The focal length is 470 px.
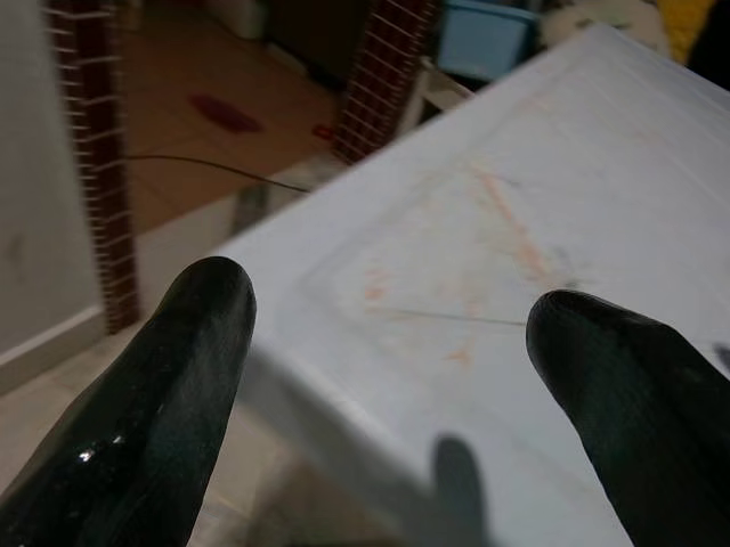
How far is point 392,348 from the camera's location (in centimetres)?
16.5

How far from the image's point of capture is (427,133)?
11.02 inches

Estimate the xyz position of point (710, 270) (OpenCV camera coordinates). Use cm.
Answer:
(20.5, 0.1, 27.6)

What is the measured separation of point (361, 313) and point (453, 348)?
0.121ft

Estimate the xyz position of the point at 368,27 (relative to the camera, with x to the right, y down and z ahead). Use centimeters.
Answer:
(0.4, -63.6, 121.8)

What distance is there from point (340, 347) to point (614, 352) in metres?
0.097

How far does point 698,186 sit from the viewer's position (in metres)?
0.369

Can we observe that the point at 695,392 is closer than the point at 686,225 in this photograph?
Yes

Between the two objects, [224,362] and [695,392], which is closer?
[695,392]

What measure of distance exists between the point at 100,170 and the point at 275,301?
23.77 inches

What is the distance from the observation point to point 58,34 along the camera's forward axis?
0.505 meters

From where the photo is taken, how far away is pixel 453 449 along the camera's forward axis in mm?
144

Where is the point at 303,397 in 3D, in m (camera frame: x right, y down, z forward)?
(-0.021, 0.042, 0.152)

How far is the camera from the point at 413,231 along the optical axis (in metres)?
0.212

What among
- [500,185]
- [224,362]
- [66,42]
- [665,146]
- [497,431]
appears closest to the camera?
[224,362]

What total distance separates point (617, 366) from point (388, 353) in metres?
0.095

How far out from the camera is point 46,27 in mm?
499

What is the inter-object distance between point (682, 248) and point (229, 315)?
297 millimetres

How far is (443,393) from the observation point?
0.158 metres

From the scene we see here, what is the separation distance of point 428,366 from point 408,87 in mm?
1220

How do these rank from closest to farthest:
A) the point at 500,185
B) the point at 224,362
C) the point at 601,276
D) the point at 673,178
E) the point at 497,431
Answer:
the point at 224,362
the point at 497,431
the point at 601,276
the point at 500,185
the point at 673,178

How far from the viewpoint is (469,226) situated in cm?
22.9

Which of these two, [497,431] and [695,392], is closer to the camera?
[695,392]
